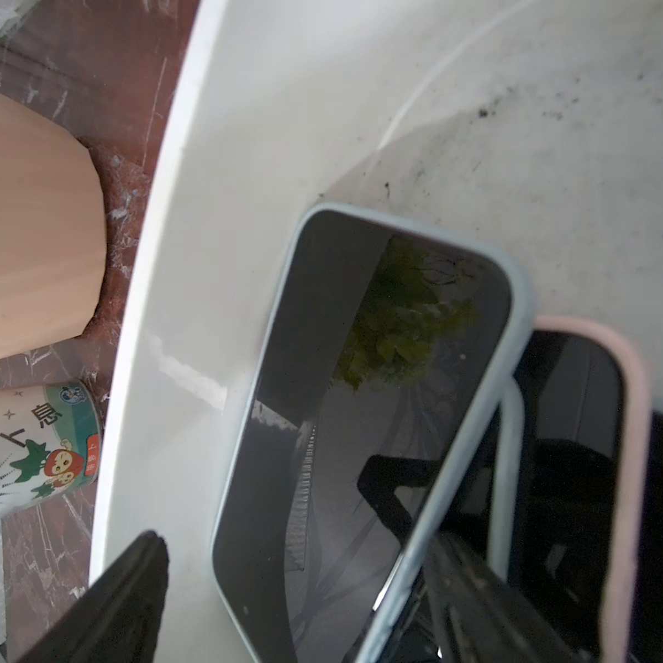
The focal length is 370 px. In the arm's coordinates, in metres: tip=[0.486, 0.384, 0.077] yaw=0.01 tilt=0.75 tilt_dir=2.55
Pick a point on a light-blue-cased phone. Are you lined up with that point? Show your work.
Light-blue-cased phone: at (362, 401)
Where the gripper would land if lowered vertically: (339, 511)
Error right in the picture ≈ 0.006 m
Error up in the picture ≈ 0.032 m
Picture right, in the arm's axes = (cos(yaw), sin(yaw)) = (cos(0.01), sin(0.01)) = (1.000, 0.010)
Picture up, in the arm's axes = (-sin(yaw), cos(yaw)) = (-0.010, 1.000)
Move = error right * picture right + error up * picture up = 0.006 * (1.000, 0.010) + 0.032 * (-0.010, 1.000) = (0.006, 0.032) m
Target = tip + move = (0.486, 0.384) + (0.006, 0.032) = (0.492, 0.416) m
Distance to move = sqrt(0.006^2 + 0.032^2) = 0.033 m
Lined up (within 0.02 m)? 0.033 >= 0.02, so no
